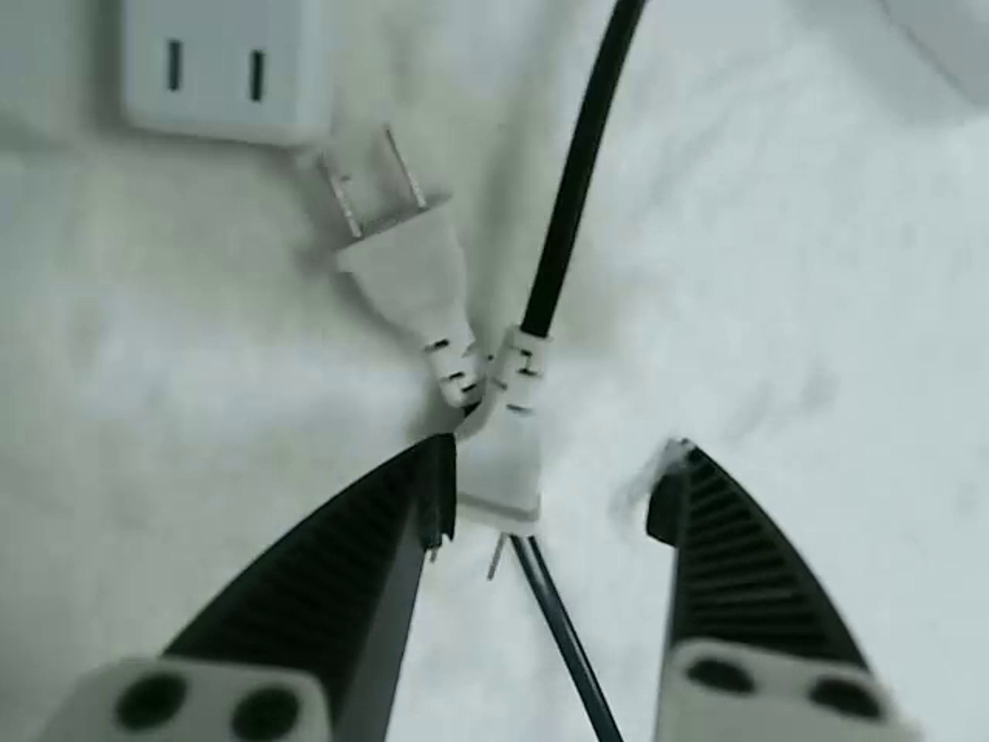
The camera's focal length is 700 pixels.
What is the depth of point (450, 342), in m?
0.142
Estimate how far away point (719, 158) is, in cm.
13.4
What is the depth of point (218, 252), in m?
0.134
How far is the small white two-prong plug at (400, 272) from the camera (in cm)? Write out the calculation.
Actual span ≈ 2.1 cm
Opposite edges: (357, 283), (462, 258)
Span in pixels = √((462 - 357)² + (283 - 258)²) = 108 px
Distance from the camera = focal length · actual span / span in pixels = 700 · 2.1 / 108 = 13.6 cm
